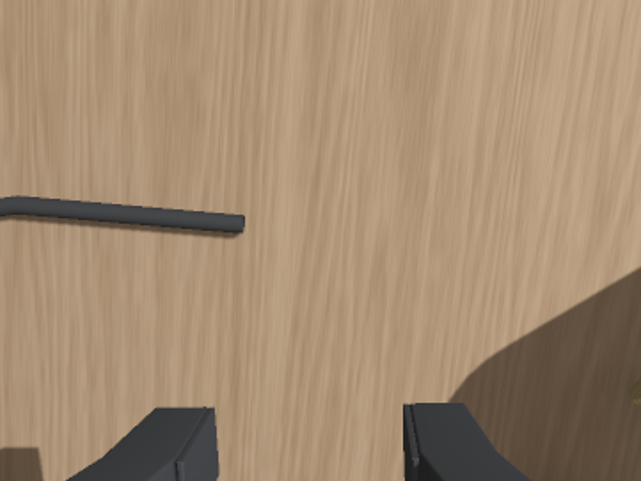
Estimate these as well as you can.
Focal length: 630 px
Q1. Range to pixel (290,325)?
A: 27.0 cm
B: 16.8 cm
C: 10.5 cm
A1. B

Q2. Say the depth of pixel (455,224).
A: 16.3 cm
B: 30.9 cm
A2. A

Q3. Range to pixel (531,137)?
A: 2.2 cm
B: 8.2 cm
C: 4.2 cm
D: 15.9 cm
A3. D

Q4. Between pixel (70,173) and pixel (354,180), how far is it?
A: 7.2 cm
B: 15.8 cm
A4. A

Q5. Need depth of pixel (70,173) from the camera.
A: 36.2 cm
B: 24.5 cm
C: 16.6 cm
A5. C

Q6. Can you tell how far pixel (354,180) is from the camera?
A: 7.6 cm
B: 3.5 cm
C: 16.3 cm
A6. C

